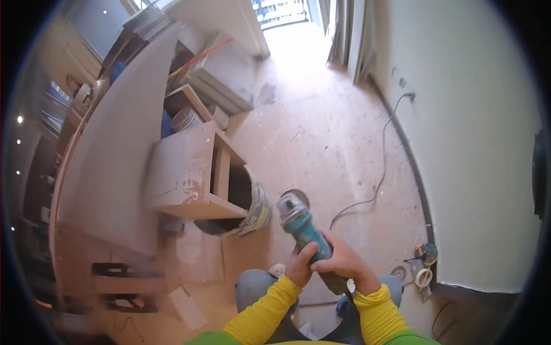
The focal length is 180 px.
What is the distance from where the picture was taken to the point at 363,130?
946mm

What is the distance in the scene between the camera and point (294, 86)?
123.4 cm

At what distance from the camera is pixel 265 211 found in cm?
72.7

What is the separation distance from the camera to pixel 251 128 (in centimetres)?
115.0

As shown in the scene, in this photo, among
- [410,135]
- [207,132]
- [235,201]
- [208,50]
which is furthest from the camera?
[208,50]

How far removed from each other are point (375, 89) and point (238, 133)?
3.395 ft

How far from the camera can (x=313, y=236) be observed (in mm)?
356

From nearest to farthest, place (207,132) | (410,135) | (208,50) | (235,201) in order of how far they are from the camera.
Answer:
(207,132), (235,201), (410,135), (208,50)

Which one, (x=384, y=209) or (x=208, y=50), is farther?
(x=208, y=50)

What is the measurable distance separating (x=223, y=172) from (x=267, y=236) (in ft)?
1.402

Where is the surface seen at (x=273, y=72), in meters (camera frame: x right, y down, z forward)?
(-0.032, -0.890, 1.386)

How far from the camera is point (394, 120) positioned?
32.46 inches

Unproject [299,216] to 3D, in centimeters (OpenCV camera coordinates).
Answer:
(4.8, 9.0, 36.6)

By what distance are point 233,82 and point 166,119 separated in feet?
1.849

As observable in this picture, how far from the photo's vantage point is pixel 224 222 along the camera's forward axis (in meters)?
0.873

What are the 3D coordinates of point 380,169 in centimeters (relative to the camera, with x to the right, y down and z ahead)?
(55.3, -2.1, 82.9)

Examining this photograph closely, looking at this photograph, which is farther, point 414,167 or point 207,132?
point 414,167

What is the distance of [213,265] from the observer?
2.893ft

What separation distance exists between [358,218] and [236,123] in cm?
99.6

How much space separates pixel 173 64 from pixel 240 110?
622mm

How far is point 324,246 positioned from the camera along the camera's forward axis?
350mm

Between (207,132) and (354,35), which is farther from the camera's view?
(354,35)

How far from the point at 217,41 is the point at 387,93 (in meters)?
1.234
